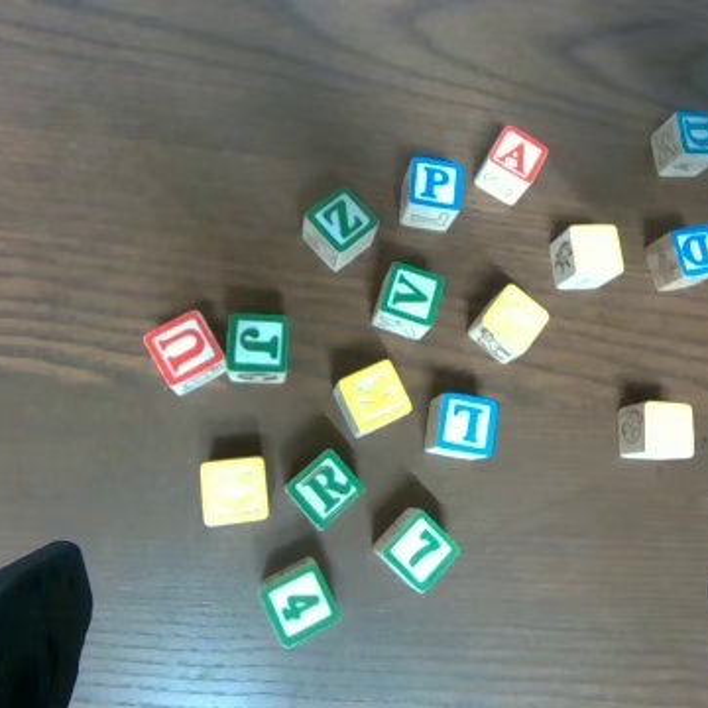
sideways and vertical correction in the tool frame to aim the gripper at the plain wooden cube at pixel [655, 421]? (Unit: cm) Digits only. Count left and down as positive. [-14.5, 11.8]
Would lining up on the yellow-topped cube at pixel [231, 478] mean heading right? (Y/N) N
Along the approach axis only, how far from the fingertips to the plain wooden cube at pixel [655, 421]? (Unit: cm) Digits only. 23.3
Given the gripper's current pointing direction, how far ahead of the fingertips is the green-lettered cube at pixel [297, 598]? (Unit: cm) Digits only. 15.0
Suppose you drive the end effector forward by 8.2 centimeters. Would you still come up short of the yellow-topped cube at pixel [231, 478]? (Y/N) Y
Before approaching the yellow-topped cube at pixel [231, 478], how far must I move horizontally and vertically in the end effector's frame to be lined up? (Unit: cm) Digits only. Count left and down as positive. [7.9, 11.8]
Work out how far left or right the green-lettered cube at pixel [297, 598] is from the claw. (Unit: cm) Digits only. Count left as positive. 4.6
